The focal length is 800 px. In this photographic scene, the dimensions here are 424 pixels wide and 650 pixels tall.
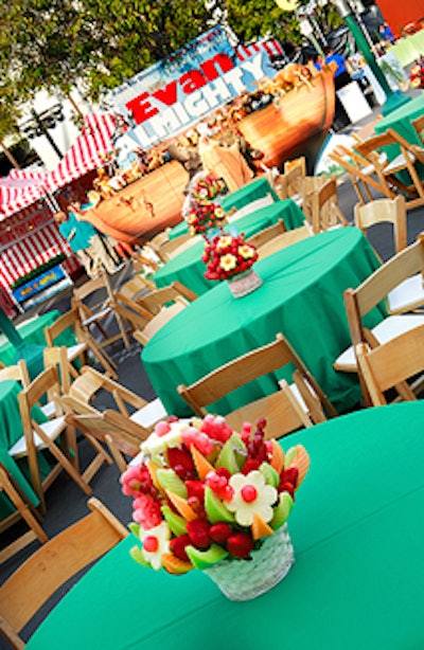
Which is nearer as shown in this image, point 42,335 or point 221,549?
point 221,549

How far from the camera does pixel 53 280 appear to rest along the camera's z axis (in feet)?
69.8

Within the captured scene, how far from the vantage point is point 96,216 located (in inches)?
615

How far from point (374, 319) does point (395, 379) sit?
5.60 feet

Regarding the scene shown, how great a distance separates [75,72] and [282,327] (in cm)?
1640

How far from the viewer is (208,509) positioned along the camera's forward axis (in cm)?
161

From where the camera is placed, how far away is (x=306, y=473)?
204 cm

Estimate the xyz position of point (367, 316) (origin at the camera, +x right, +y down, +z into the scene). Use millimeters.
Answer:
(811, -47, 4164)

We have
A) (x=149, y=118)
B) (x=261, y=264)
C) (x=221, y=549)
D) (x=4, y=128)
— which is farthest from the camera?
(x=4, y=128)

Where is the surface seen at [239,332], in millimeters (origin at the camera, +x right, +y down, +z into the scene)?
(138, 41, 4066)

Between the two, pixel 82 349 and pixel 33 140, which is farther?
pixel 33 140

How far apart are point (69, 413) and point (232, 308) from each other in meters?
1.06

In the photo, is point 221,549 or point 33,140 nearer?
point 221,549

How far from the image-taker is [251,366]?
10.6 feet

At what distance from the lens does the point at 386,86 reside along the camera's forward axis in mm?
9812

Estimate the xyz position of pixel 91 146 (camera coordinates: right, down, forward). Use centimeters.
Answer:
(-285, -423, 1889)

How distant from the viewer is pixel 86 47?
59.7 feet

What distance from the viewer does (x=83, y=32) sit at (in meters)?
18.1

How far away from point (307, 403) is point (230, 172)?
964cm

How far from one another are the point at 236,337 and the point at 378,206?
4.57 feet

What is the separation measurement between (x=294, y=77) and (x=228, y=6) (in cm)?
564

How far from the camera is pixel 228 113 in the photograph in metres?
13.8

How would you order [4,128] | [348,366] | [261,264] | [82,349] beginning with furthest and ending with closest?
[4,128]
[82,349]
[261,264]
[348,366]
